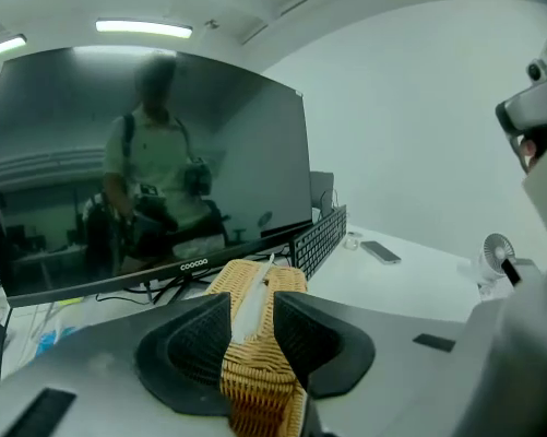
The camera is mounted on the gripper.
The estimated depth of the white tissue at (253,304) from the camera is 188 mm.
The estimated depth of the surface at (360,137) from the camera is 1288 mm.
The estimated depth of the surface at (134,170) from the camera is 163 mm.
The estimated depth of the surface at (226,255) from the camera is 269 mm.
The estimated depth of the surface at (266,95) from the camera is 293 mm.
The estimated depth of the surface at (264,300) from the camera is 196 mm.
